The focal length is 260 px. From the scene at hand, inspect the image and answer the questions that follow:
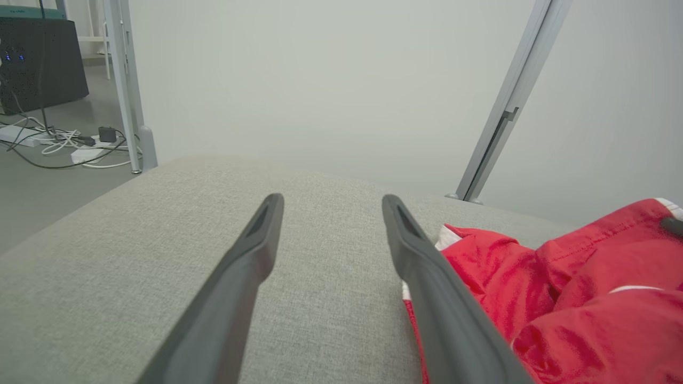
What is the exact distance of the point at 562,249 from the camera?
25.6cm

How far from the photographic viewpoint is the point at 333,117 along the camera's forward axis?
700mm

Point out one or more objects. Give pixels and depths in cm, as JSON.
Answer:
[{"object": "garment", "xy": [577, 298], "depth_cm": 21.0}]

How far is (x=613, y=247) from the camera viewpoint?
0.733 feet

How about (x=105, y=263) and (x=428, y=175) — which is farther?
(x=428, y=175)

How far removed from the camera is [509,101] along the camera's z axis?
0.62 m

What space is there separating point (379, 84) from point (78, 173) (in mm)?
1140

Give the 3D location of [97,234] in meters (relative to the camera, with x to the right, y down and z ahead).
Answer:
(-0.246, 0.049, 0.254)

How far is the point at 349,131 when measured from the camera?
2.331 feet

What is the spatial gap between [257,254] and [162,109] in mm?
895

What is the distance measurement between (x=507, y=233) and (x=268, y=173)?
36.5 cm

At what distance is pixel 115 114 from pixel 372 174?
1623 mm

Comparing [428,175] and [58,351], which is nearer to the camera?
[58,351]

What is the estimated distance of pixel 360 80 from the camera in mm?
648

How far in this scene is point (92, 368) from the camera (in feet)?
0.52

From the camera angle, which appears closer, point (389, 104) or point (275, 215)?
point (275, 215)

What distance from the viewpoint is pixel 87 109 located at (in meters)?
1.47

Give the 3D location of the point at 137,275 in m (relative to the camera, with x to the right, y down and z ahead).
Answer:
(-0.176, 0.077, 0.219)
